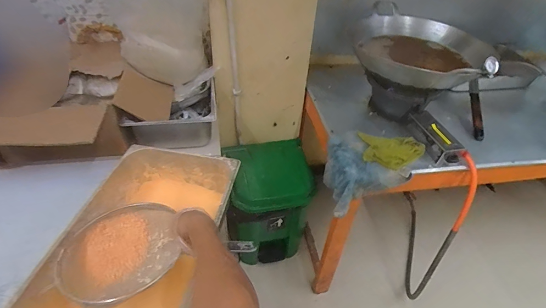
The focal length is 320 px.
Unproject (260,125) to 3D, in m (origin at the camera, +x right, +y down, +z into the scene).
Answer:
(-0.063, -0.144, 1.618)

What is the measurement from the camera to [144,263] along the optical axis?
0.674 meters

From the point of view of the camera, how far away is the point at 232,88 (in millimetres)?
1433

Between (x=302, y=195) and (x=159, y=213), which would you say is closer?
(x=159, y=213)

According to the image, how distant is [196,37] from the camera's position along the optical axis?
133.1 cm

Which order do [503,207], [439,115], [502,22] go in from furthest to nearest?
[503,207] > [502,22] > [439,115]

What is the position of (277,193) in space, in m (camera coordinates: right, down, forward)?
(0.018, 0.174, 1.414)

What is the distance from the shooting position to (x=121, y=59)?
53.92 inches

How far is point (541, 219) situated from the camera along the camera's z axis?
2.083 meters

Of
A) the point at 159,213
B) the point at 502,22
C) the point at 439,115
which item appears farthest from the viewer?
the point at 502,22

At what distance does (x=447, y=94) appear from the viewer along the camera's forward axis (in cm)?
155.6

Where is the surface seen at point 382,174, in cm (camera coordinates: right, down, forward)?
(37.3, 7.0, 109.1)

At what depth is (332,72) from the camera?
1.666 meters

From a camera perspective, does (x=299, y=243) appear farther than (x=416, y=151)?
Yes

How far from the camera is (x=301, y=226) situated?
161.5 cm

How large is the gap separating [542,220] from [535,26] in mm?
1223

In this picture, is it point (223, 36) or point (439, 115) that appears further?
point (439, 115)

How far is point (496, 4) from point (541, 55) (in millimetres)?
573

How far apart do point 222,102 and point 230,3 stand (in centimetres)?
46.1

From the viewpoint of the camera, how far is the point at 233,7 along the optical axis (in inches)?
45.10

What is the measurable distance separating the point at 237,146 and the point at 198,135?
454 millimetres

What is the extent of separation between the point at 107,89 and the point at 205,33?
473 millimetres

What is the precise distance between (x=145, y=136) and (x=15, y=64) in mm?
532
